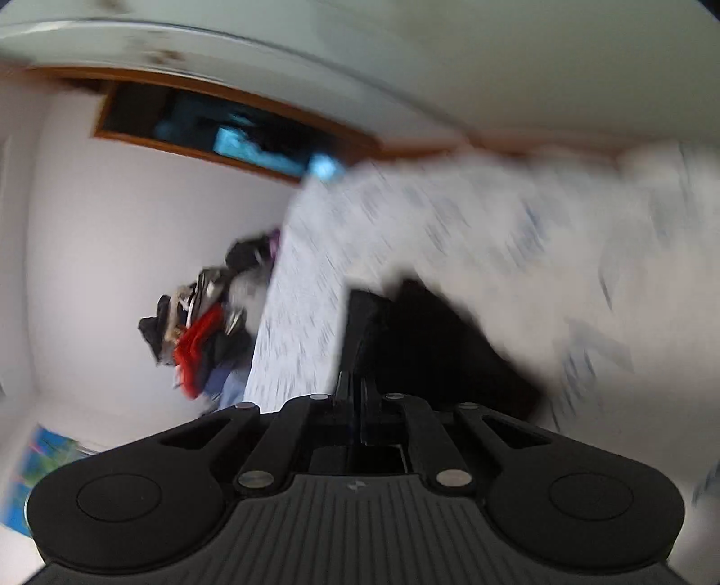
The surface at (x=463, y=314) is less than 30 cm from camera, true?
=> yep
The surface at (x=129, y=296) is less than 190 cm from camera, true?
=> nope
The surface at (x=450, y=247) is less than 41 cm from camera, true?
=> yep
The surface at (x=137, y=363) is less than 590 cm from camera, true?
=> yep
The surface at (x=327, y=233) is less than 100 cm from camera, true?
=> yep
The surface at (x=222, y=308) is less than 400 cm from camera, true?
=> yep
